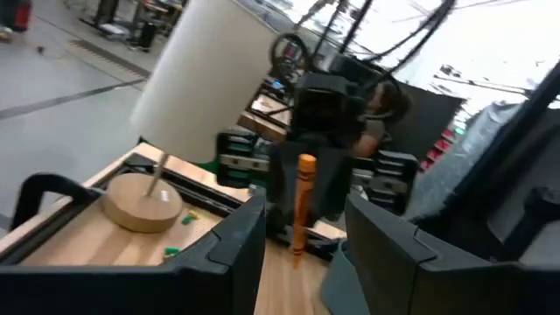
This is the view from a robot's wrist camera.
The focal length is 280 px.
I want to know the distance between the gripper fingertips and the crayon at <303, 206>. Measure in cm.

8.0 cm.

